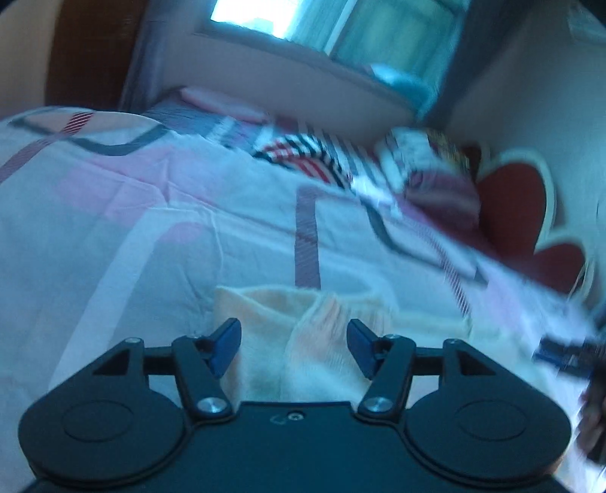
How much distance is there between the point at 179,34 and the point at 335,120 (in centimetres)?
115.4

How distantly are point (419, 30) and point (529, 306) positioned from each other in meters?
2.111

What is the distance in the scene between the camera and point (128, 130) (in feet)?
0.963

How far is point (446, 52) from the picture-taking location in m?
1.281

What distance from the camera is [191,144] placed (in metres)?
0.329

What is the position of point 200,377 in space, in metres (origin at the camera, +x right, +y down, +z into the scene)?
(-0.027, 0.034, 0.072)

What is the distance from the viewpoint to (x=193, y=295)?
18.0 cm

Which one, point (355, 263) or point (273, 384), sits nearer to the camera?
point (273, 384)

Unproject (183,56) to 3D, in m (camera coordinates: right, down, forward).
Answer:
(-0.681, -1.212, 1.282)

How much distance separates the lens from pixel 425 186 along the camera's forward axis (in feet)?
4.106

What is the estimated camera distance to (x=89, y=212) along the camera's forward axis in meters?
0.183

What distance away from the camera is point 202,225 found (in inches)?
9.16

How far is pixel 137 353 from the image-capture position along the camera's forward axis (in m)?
0.080

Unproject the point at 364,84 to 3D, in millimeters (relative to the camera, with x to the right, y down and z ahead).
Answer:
(431, -1099, 1520)

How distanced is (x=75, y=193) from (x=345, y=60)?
1.917 meters

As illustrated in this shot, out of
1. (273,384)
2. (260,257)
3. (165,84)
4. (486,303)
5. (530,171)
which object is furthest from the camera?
(165,84)

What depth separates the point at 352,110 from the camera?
1620 millimetres

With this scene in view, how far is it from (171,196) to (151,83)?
1.620m

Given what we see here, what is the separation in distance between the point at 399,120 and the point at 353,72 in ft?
1.516

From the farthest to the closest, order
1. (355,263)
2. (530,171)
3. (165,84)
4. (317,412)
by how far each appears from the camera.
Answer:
(165,84) → (530,171) → (355,263) → (317,412)

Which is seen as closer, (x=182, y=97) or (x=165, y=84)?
(x=182, y=97)

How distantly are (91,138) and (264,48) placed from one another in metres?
1.546

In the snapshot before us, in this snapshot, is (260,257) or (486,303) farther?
(486,303)
